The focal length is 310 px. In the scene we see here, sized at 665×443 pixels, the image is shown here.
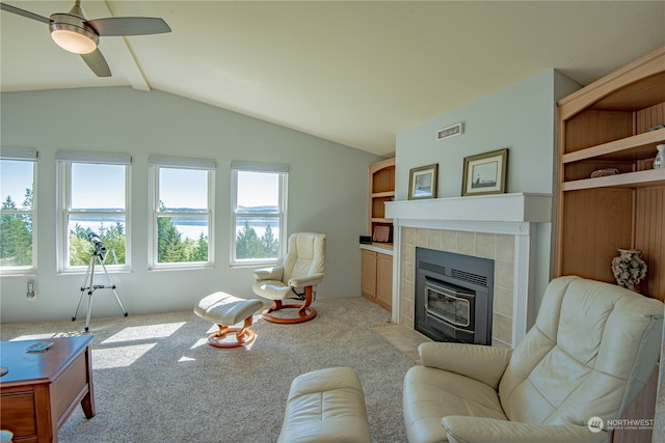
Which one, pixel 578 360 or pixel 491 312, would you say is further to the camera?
pixel 491 312

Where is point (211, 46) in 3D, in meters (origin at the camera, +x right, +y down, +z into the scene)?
(-1.03, -1.50, 2.67)

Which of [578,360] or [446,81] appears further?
[446,81]

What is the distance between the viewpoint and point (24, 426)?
1542mm

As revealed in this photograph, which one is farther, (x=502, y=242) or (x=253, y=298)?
(x=253, y=298)

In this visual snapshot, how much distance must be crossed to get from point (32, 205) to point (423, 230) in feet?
14.9

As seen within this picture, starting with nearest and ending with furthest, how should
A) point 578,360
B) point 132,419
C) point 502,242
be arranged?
point 578,360 → point 132,419 → point 502,242

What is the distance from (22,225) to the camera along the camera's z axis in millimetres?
3680

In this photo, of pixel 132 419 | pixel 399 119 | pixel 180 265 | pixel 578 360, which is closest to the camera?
pixel 578 360

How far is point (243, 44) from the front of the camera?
252 cm

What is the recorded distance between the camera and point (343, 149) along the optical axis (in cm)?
485

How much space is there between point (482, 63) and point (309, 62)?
1347 millimetres

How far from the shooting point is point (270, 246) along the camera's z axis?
4.66 metres

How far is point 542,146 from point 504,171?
32 cm

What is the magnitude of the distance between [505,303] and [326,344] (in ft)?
5.47

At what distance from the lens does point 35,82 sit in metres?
3.42

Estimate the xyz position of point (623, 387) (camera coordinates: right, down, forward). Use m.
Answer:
(1.11, 0.63, 1.19)

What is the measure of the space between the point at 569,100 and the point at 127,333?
4437 millimetres

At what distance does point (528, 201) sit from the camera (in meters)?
2.13

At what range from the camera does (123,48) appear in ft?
9.54

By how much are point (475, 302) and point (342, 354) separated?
1.30 meters

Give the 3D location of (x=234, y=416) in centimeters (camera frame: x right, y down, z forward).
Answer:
(-63, 125, 201)

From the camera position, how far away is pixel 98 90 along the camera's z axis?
3785 millimetres
